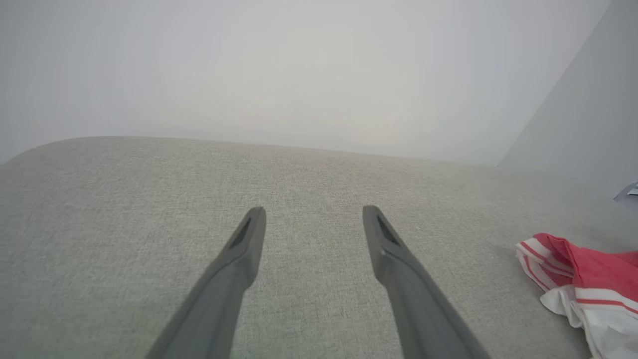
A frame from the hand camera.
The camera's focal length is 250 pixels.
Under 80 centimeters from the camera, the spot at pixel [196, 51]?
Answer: Yes
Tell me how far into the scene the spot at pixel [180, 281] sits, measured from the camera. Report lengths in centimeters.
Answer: Depth: 16.5 centimeters.
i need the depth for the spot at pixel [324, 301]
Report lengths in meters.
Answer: Close to 0.166 meters.
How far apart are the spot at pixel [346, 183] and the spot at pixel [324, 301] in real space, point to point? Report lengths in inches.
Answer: It's about 5.3 inches.
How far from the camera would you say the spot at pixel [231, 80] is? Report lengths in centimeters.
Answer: The depth is 43.0 centimeters.
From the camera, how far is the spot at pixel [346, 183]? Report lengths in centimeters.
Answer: Roughly 27.5 centimeters.
